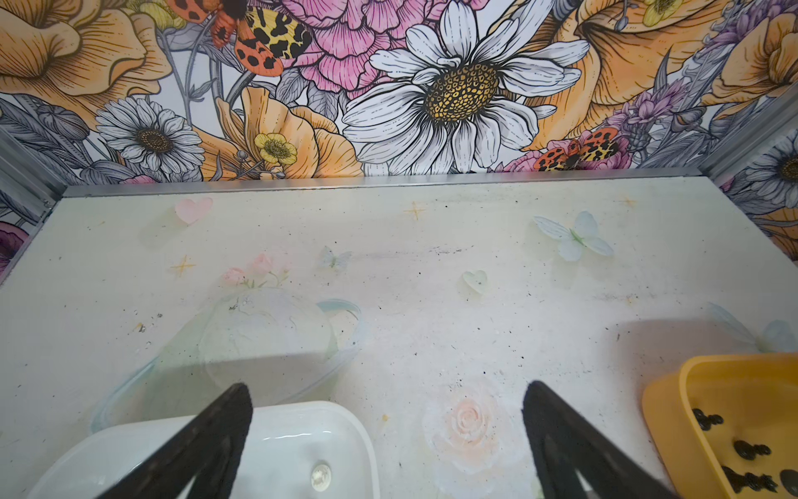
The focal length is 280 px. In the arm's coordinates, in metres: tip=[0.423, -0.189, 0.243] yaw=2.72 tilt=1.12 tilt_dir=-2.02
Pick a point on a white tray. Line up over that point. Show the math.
White tray: at (302, 431)
Where the gripper would land: (373, 441)
Gap right in the image ≈ -0.066 m
Gap up in the image ≈ 0.011 m
Image right, in the arm's axes = (cos(yaw), sin(yaw)) = (cos(2.72), sin(2.72)) = (-0.912, 0.409)
Image up, in the arm's axes = (-sin(yaw), cos(yaw)) = (-0.409, -0.912)
Move = gap right × image right + gap up × image up = -0.066 × (-0.912, 0.409) + 0.011 × (-0.409, -0.912) = (0.056, -0.037) m
New position = tip + move = (0.423, -0.189) + (0.056, -0.037) = (0.479, -0.226) m
Distance to move = √(0.056² + (-0.037)²) = 0.067 m
Already lined up (within 0.02 m)? 0.067 ≥ 0.02, so no
